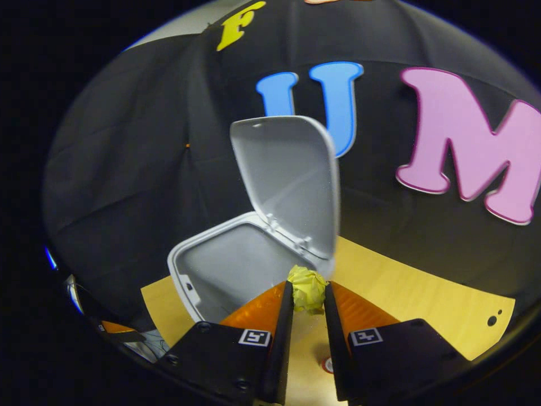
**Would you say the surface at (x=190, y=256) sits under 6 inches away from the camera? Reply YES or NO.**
NO.

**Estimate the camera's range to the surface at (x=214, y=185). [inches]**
31.5 inches.

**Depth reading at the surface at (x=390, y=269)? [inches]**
17.8 inches.

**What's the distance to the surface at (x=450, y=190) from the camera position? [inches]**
8.8 inches.

